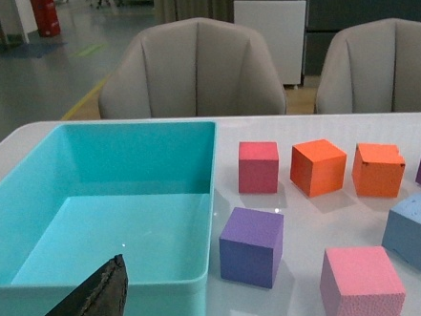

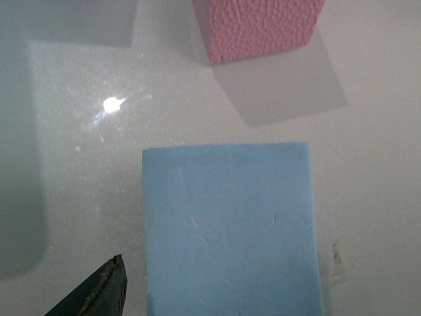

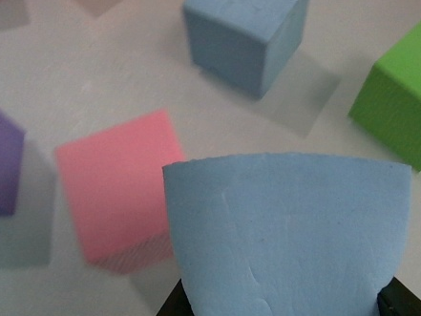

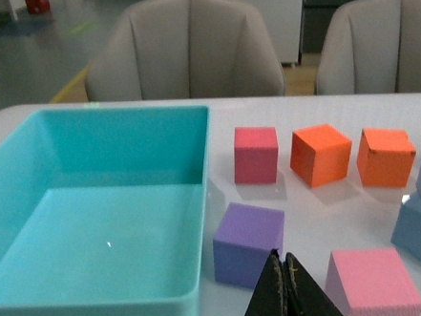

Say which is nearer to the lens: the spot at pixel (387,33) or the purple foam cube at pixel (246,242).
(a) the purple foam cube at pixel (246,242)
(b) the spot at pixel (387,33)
a

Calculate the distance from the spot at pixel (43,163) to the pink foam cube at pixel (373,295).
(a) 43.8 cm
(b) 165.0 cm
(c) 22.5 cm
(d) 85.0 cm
a

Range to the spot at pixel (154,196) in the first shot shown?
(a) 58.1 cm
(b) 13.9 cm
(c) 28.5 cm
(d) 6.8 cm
a

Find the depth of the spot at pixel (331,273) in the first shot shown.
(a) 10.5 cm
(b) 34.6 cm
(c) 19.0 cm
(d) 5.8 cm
b

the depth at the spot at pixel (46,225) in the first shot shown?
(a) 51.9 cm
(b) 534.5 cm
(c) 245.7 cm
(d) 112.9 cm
a

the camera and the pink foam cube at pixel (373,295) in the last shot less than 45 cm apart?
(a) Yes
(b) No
a

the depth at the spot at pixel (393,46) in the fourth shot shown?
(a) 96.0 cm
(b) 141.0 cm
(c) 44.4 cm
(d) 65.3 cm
a

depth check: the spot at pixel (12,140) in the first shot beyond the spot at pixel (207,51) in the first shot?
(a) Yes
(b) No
b

